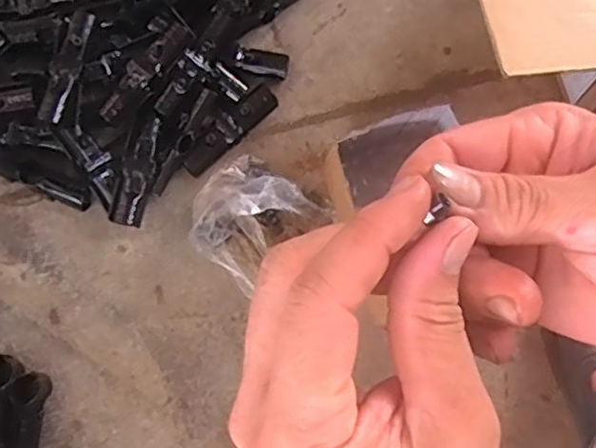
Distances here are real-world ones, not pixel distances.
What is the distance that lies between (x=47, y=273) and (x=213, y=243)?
7.51 inches

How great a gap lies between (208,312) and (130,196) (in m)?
0.154

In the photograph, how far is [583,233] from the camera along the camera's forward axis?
8.28 inches

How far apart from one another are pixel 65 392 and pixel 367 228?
582 mm

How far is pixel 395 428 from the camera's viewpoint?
19.6cm

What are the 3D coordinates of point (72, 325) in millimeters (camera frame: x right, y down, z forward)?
(-246, 110, 693)

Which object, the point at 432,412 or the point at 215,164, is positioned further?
the point at 215,164

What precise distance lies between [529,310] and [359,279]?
6.0cm

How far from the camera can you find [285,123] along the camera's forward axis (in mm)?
763

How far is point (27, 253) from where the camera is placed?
717 millimetres

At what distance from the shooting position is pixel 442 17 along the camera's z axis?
0.806 m

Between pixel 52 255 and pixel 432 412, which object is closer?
pixel 432 412

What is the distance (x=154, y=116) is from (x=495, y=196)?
1.839ft

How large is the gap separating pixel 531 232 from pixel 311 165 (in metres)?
0.542

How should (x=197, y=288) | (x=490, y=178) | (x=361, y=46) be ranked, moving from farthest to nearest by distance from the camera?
(x=361, y=46)
(x=197, y=288)
(x=490, y=178)

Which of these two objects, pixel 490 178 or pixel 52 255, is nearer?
pixel 490 178

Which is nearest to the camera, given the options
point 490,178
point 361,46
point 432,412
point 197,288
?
point 432,412

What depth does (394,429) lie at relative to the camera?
19.6 centimetres

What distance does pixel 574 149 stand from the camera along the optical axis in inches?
9.02

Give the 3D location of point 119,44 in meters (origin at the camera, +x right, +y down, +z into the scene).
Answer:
(-0.206, -0.208, 0.738)

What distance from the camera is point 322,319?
0.182 metres

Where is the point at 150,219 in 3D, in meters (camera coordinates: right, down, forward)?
(-0.170, -0.005, 0.732)

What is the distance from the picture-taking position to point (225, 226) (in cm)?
71.3
